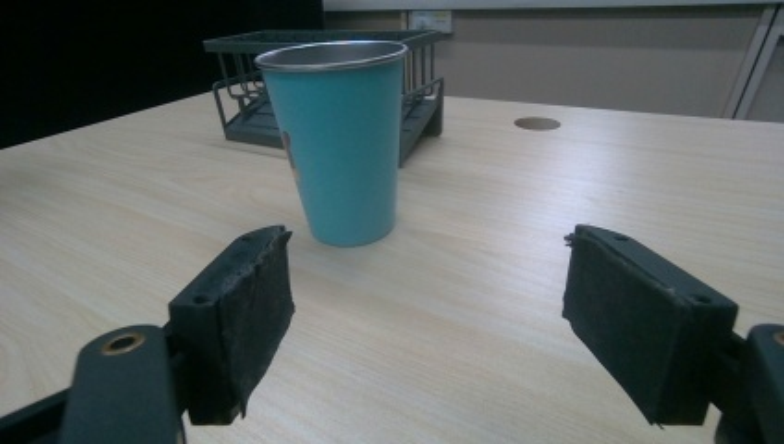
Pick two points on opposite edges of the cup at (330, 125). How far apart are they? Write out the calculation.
Physical size ≈ 13.1 cm
Edge pixels: (330, 43), (330, 243)
Size in the image = 243 − 43 = 200 px
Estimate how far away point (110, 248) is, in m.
0.276
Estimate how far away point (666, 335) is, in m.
0.069
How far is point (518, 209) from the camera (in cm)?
29.3
